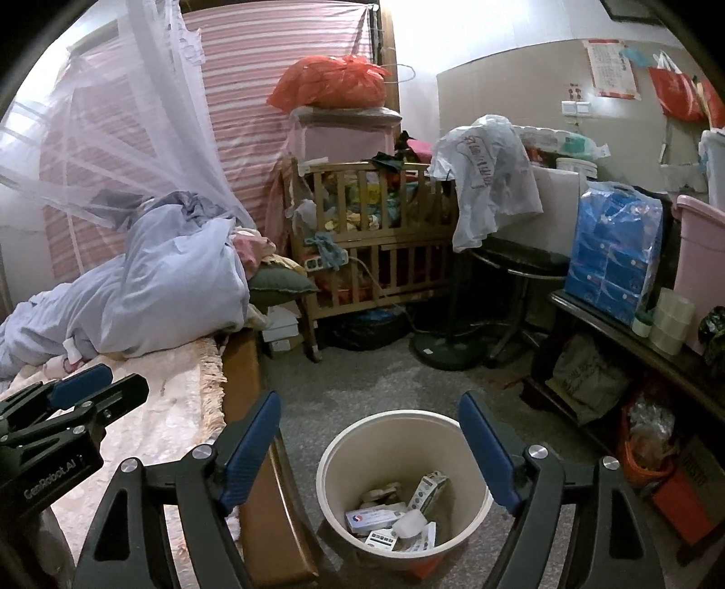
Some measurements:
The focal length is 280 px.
> Is a wooden crib visible?
Yes
> Where in the image do you see the cream trash bin, and how far from the camera (in centimetres)? (Use "skip" if it's out of view.)
(335, 457), 39.9 centimeters
> Could you work out the distance between the point at (153, 246) and the white wad near (409, 528)? (Use "skip" if it's out of view.)
73.8 centimeters
> What is the true 3D distance from the point at (344, 348) to the point at (430, 295)?
47.2 centimeters
> Compute the norm of the vector from the point at (433, 205) to the point at (150, 258).
106.7 centimeters
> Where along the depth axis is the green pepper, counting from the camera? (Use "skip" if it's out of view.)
skip
